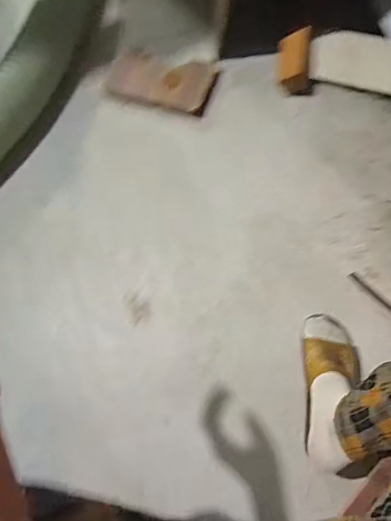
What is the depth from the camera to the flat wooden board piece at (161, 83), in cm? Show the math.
Opposite edges: (109, 68), (212, 92)
Physical size parallel to the image plane ≈ 21.7 cm
Apparent size = √((212 - 109)² + (92 - 68)²) = 106 px
Focal length ≈ 430 px
Depth = focal length × physical size / apparent size = 430 × 21.7 / 106 = 88.0 cm
